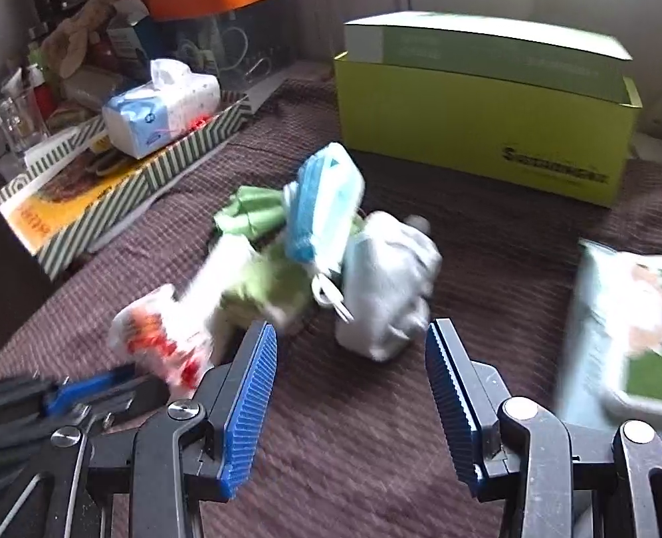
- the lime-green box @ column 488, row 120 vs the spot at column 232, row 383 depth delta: 21.2 cm
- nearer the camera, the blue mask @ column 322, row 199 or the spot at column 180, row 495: the spot at column 180, row 495
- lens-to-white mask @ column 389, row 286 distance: 23.1 cm
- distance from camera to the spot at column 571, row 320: 21.4 cm
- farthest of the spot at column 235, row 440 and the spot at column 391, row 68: the spot at column 391, row 68
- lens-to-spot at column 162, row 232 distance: 35.1 cm
